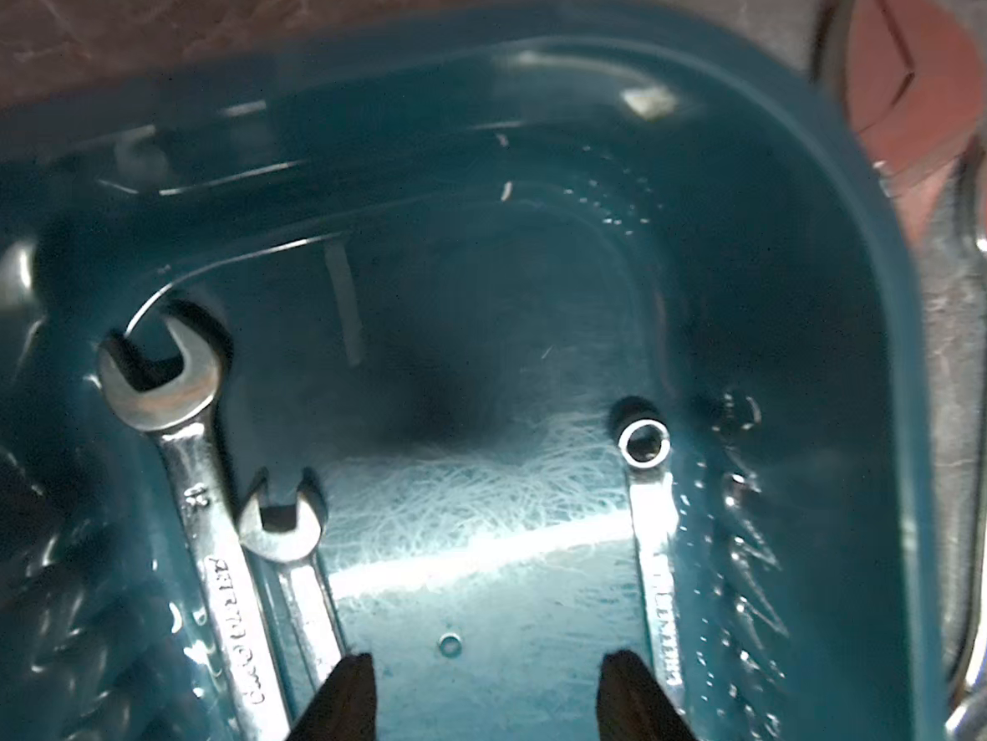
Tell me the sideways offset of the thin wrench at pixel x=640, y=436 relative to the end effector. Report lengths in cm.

3.9 cm right.

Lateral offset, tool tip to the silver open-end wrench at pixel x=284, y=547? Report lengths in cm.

5.1 cm left.

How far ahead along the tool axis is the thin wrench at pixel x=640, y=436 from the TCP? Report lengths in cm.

5.9 cm.

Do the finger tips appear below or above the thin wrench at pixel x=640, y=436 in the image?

Below.

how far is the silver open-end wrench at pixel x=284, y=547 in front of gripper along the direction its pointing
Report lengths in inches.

1.7 in.

